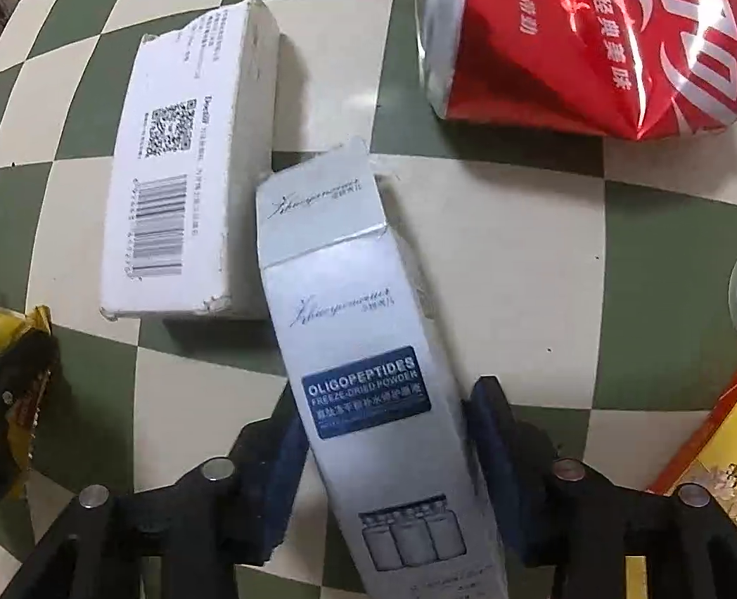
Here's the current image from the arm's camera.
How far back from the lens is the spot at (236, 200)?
Around 0.123 m
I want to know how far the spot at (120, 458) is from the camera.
Around 0.150 m
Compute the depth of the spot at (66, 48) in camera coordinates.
Around 0.177 m
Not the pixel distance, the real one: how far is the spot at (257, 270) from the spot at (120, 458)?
Around 0.103 m
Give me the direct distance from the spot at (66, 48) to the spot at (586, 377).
Around 0.307 m
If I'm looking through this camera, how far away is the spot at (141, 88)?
Around 0.124 m
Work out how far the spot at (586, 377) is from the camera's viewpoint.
Around 0.126 m
